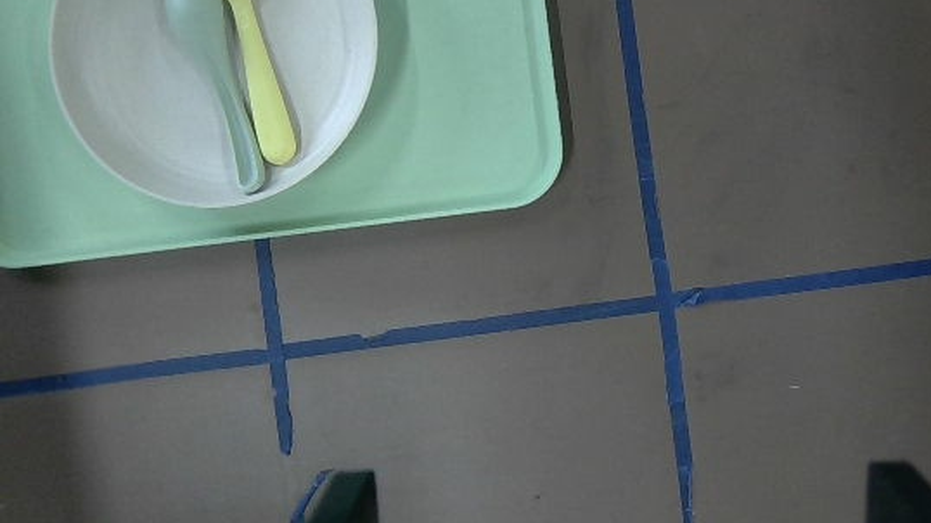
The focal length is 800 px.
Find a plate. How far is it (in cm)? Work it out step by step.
Location: (141, 106)
Edge pixels: (51, 41), (376, 41)
Size in the image = 376 - 51 = 325 px
Real size ~ 19.9 cm
Distance from the camera = focal length * real size / size in the image = 800 * 19.9 / 325 = 49.0 cm
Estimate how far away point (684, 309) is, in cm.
49.7
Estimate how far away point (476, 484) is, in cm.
50.0
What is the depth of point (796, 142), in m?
0.496
